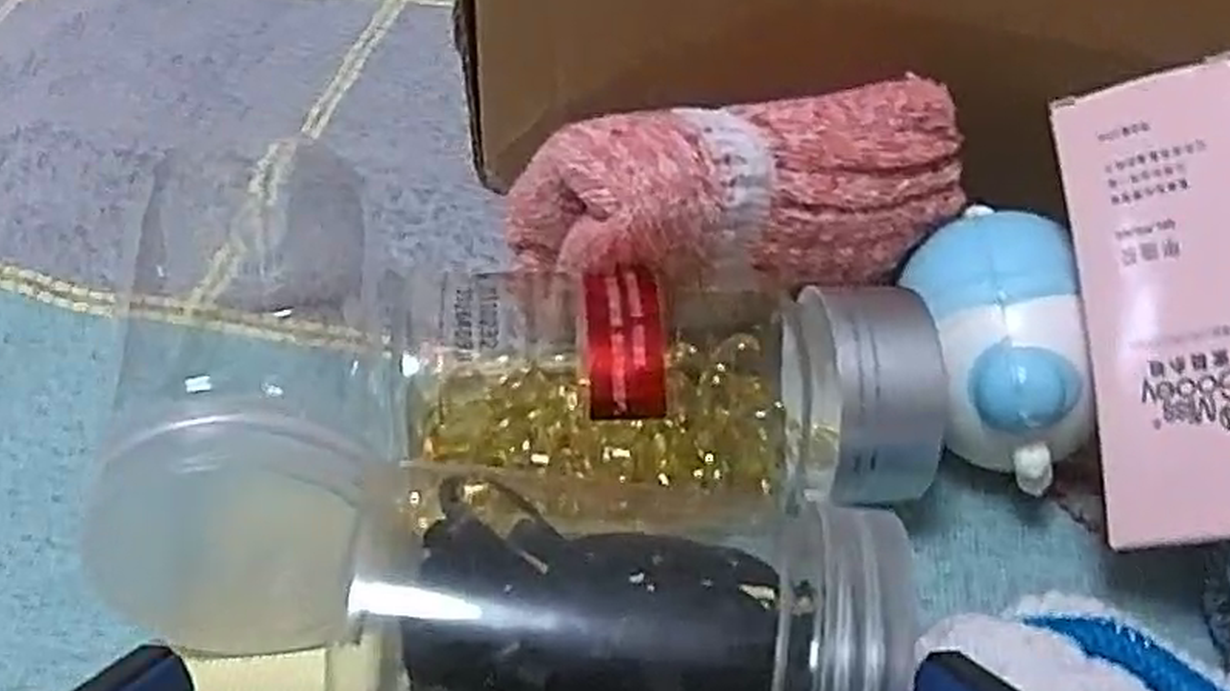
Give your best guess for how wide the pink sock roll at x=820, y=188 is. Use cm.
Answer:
3.0 cm
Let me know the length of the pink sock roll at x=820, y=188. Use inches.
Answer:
3.5 in
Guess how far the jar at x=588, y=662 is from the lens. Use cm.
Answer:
14.4 cm
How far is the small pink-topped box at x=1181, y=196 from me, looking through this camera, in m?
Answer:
0.170 m
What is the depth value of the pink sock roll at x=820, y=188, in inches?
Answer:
7.8 in
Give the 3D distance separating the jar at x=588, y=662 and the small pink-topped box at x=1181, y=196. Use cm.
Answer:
12.3 cm
